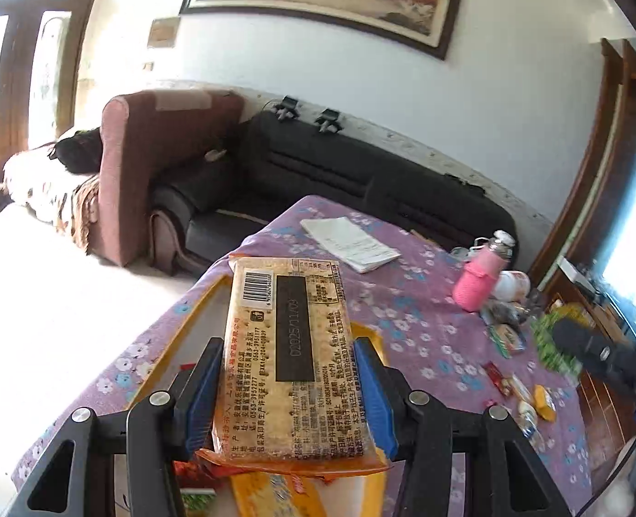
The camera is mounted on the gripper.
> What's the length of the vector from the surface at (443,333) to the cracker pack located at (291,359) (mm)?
431 millimetres
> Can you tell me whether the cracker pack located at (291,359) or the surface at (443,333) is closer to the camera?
the cracker pack located at (291,359)
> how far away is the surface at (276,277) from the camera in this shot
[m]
0.129 metres
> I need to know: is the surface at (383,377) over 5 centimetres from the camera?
yes
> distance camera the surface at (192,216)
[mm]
1179 millimetres
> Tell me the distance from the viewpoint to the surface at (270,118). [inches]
59.1 inches
